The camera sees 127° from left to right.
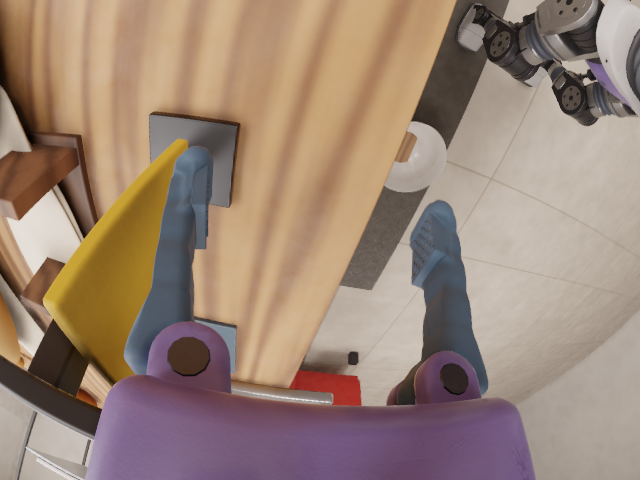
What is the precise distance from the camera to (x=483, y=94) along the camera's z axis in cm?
95.4

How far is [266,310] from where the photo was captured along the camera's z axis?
0.370m

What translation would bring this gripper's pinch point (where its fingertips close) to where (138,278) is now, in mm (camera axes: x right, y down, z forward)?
(-86, 39, -17)

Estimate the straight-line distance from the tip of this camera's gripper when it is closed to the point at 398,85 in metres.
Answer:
0.125

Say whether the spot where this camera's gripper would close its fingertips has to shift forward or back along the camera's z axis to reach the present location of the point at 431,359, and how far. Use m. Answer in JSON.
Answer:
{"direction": "back", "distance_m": 0.067}

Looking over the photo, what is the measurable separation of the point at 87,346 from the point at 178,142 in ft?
0.377

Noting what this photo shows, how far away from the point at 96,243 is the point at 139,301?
0.052 meters

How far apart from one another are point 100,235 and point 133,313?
0.051 metres

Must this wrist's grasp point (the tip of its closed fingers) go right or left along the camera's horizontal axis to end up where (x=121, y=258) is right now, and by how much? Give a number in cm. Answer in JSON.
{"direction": "left", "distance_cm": 8.1}

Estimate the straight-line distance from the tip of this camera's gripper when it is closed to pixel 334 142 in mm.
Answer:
106

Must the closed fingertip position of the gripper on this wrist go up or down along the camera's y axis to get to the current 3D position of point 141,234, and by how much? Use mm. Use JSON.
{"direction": "down", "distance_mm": 18}

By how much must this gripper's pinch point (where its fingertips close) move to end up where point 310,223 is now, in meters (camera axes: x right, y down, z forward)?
(-0.009, 0.005, 0.142)

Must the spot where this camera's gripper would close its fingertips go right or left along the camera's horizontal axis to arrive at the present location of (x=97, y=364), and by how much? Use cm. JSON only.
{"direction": "left", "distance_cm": 8.8}

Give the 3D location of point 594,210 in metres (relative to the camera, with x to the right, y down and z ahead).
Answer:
(1.810, -0.195, 1.288)

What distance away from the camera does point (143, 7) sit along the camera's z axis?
0.458 ft

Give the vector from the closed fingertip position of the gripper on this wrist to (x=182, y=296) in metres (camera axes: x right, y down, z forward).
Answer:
(-0.035, 0.035, -0.068)

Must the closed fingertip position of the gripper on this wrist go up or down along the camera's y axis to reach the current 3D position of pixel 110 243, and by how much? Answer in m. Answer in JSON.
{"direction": "down", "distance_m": 0.022}

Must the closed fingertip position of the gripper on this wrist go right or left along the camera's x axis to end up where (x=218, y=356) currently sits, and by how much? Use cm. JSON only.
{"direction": "left", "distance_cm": 2.1}

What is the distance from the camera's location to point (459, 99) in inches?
38.46

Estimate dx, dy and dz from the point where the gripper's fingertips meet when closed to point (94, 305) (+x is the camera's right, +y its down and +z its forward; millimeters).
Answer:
(-81, 44, -54)
